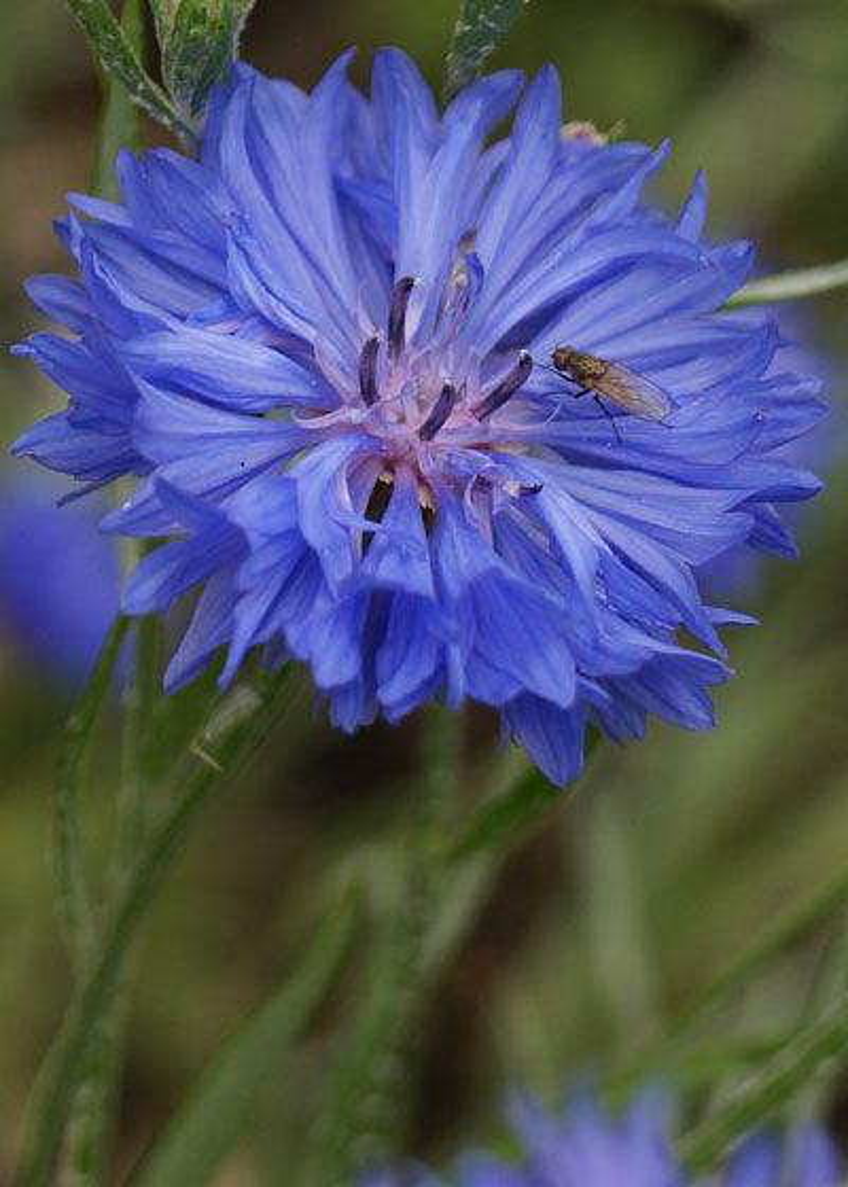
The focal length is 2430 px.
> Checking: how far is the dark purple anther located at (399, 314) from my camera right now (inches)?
around 5 inches
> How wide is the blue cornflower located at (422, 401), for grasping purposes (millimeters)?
around 42 millimeters
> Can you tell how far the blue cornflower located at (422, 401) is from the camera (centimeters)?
around 14 centimeters
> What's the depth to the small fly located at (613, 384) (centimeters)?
around 13 centimeters
